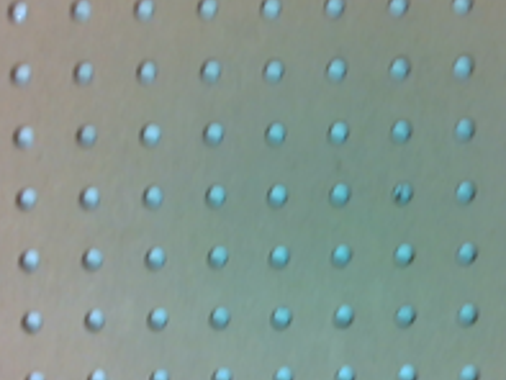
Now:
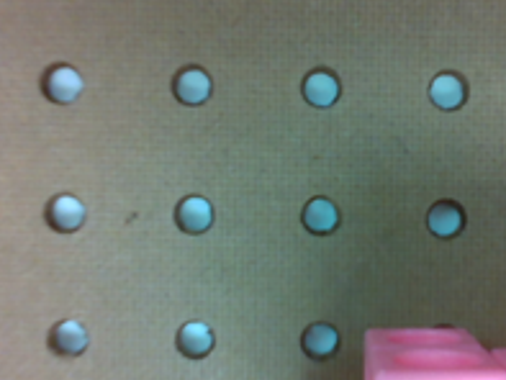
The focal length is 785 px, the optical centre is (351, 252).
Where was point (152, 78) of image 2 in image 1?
out of view
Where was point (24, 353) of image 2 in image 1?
out of view
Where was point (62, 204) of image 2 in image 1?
out of view
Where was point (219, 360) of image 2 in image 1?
out of view
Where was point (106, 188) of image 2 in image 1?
out of view
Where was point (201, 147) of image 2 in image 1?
out of view
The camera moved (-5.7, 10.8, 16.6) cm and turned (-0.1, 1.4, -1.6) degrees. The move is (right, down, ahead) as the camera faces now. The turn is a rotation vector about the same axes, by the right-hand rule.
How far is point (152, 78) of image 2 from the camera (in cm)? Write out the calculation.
In image 1: out of view, so can't triangulate
Depth by eye: about 15.4 cm
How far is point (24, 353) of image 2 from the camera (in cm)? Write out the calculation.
In image 1: out of view, so can't triangulate
Depth by eye: about 15.9 cm
